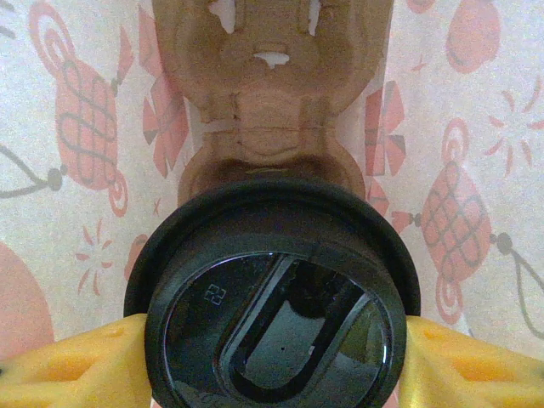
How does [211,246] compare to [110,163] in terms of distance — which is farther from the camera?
[110,163]

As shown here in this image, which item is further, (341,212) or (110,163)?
(110,163)

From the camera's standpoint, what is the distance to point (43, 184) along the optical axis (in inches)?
3.13

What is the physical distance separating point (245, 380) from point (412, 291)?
0.171ft

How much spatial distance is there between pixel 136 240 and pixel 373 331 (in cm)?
9.8

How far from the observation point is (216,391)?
8.5 centimetres

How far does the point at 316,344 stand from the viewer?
0.276 ft

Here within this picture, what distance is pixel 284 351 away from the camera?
84 mm

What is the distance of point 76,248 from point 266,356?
6.1 cm

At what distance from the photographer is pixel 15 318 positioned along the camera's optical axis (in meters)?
0.072

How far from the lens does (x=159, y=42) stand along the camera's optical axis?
15.5 centimetres

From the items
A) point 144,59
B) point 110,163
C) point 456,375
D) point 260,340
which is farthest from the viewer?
point 144,59

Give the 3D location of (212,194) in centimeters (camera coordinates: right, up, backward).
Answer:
(-1.6, 0.3, -9.0)

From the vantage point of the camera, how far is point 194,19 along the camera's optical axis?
0.160 m

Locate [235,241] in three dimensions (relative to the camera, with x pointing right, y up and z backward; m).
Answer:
(-0.008, -0.008, -0.076)

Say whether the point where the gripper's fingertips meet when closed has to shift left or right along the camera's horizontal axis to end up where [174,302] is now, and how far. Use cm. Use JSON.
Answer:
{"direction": "left", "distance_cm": 2.4}

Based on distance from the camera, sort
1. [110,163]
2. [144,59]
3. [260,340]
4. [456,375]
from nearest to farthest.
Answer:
[456,375], [260,340], [110,163], [144,59]

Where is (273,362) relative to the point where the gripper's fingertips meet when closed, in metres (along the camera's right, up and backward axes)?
(0.000, -0.004, 0.008)

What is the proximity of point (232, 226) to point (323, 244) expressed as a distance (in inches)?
0.87

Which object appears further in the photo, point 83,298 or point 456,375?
point 83,298

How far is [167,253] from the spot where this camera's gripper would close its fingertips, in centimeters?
3.7

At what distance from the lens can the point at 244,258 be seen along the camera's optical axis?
7.9 cm

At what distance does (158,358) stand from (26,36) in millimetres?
79

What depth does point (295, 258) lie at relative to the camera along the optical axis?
77 mm

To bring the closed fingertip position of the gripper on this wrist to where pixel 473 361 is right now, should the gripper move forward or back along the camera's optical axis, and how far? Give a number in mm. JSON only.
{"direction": "back", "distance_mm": 23}

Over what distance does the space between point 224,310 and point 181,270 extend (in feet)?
0.048

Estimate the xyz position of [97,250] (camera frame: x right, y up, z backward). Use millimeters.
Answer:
(-55, -14, -106)
